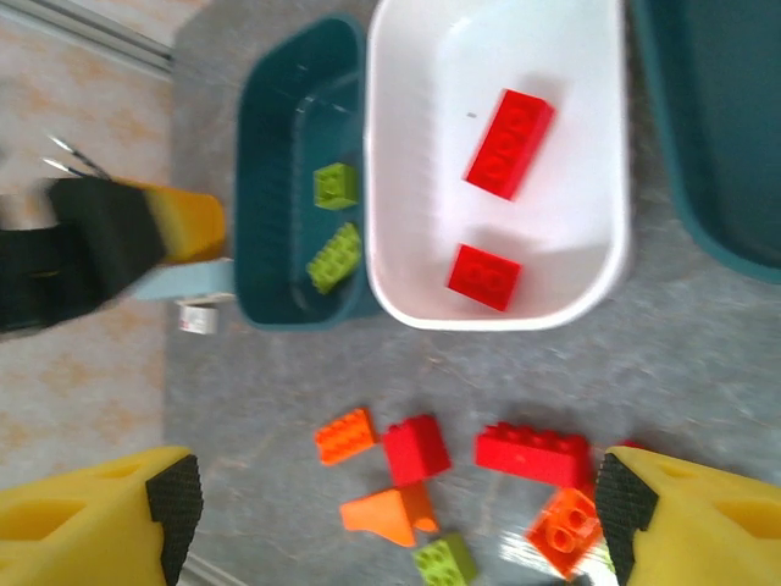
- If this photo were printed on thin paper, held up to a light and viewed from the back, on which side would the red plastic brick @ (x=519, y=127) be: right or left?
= left
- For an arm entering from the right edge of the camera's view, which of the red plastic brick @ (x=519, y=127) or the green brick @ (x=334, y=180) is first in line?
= the red plastic brick
